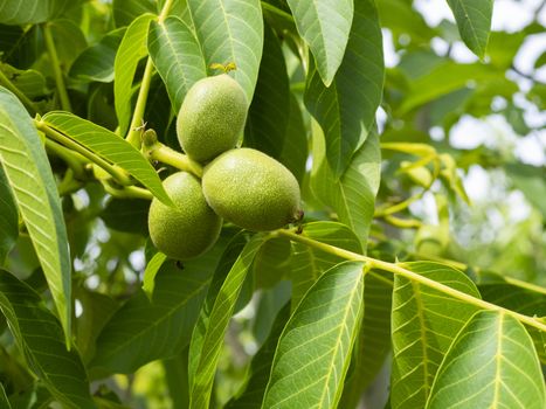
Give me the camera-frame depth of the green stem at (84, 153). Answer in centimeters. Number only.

55.0

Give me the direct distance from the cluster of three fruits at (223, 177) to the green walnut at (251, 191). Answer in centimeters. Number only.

1.4

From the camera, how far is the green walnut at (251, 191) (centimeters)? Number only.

53.5

